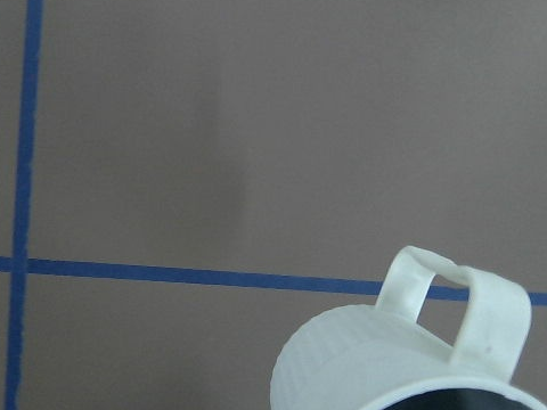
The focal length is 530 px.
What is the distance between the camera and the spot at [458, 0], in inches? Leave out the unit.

15.5

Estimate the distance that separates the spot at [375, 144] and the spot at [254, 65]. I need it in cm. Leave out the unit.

10.2

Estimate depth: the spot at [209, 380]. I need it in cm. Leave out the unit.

36.1

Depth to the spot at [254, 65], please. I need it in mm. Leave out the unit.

369

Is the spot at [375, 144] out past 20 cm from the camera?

yep

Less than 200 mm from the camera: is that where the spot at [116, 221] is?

nope

